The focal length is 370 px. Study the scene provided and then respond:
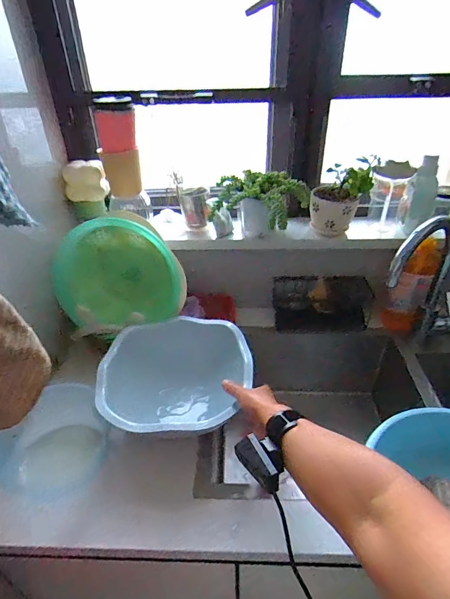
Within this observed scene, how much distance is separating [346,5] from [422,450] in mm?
809

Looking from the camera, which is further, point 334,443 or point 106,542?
point 106,542

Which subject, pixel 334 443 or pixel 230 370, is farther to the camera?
pixel 230 370

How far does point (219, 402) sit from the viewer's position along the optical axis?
73.0 cm

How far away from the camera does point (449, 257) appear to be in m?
0.726

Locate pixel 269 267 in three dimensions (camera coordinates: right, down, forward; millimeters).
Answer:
(115, -82, 959)

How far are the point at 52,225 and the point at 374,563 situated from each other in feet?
2.954

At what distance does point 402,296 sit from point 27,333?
0.766 m

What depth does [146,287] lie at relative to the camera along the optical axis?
35.73 inches

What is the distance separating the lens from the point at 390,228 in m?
0.856

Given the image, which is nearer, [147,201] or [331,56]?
[331,56]

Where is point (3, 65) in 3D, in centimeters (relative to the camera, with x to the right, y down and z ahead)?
(-73.0, -77.1, 123.1)

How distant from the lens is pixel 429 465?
631 millimetres

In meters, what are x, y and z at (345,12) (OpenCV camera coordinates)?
(0.223, -0.530, 0.689)

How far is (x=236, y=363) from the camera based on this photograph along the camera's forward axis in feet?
2.385

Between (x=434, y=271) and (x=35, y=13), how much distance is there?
934 mm

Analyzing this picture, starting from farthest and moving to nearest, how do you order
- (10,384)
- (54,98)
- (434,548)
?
(54,98), (10,384), (434,548)

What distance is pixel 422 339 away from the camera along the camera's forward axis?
2.881 feet

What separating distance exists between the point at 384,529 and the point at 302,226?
67.3 centimetres

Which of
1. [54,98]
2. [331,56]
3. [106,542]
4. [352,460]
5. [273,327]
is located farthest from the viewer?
[273,327]

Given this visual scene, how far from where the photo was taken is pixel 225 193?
2.682 feet

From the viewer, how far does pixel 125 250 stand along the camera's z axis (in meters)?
0.867

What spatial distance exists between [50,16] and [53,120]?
0.627 feet
